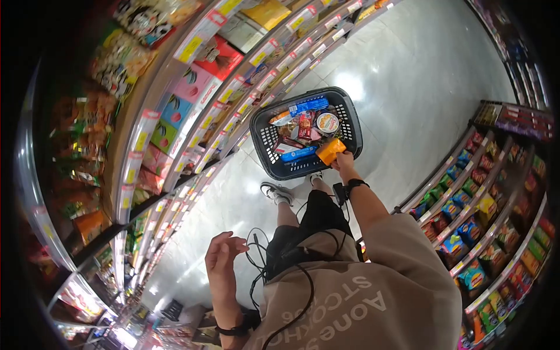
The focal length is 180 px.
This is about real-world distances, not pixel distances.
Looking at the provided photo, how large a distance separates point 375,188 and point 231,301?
4.497ft

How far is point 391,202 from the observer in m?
1.346

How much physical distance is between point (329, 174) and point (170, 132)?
1.154 metres

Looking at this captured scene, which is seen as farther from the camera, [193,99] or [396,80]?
[396,80]

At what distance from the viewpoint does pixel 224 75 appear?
14.85 inches

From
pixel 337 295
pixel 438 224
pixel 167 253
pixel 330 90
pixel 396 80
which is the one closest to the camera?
pixel 337 295

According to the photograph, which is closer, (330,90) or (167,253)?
(330,90)

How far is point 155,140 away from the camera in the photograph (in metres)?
0.440

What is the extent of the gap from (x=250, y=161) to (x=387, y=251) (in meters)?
1.246

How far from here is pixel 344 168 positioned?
59.4cm

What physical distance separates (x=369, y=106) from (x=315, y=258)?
1154 millimetres

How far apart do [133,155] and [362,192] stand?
57.7cm

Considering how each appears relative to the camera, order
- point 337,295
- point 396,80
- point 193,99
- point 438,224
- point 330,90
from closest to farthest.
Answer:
point 337,295 < point 193,99 < point 330,90 < point 438,224 < point 396,80

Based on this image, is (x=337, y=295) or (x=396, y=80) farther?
(x=396, y=80)

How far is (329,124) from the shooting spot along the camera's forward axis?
0.898 m

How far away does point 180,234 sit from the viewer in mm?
1712

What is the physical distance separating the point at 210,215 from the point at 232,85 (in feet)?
4.672

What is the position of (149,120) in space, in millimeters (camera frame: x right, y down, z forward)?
(-245, -104, 237)

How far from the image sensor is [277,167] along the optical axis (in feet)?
3.106

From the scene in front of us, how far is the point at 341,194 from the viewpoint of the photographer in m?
0.528

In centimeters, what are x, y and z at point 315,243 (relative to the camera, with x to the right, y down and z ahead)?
(9.1, 20.6, 54.1)

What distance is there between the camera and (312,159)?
1036mm

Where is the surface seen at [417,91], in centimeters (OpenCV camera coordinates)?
(101.6, -67.8, 100.3)
